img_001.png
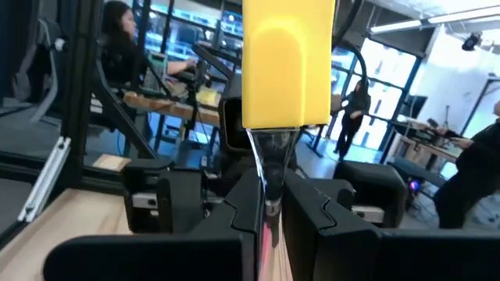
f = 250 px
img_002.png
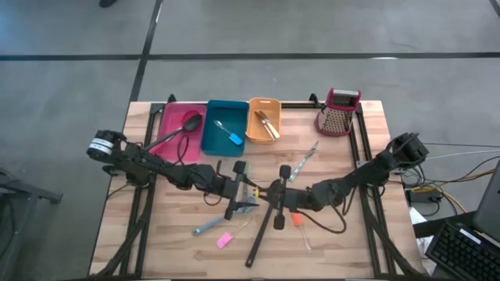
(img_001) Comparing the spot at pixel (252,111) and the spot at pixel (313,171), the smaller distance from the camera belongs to the spot at pixel (252,111).
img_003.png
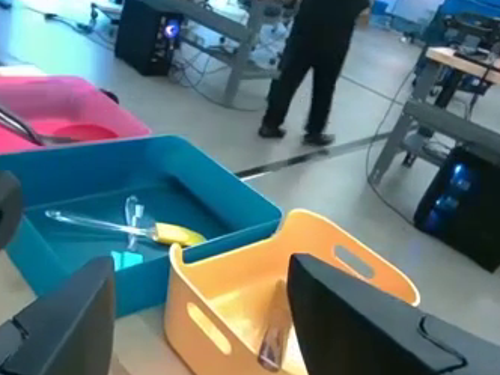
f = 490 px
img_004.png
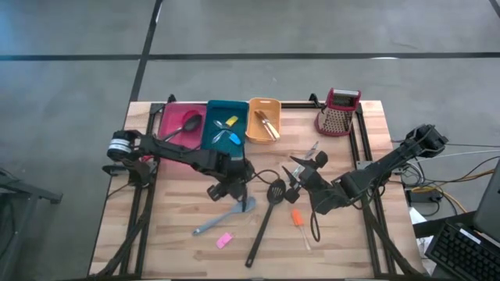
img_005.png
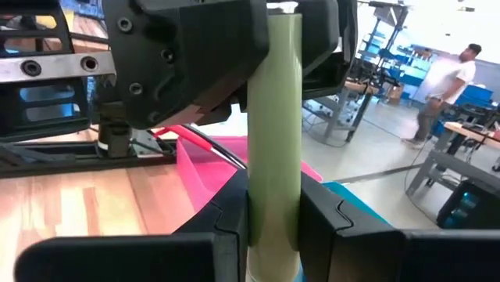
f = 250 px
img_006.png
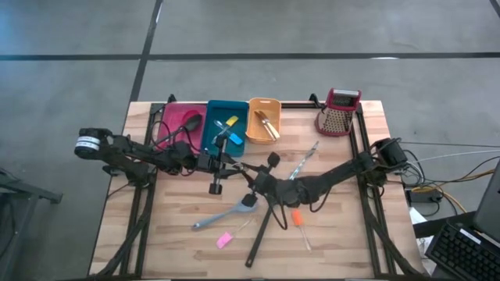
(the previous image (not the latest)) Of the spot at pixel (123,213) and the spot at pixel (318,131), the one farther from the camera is the spot at pixel (318,131).
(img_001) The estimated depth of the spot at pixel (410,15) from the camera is 3.7m.
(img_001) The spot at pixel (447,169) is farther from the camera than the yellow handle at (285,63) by 3.1m.
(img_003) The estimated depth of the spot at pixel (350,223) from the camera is 2.6m.
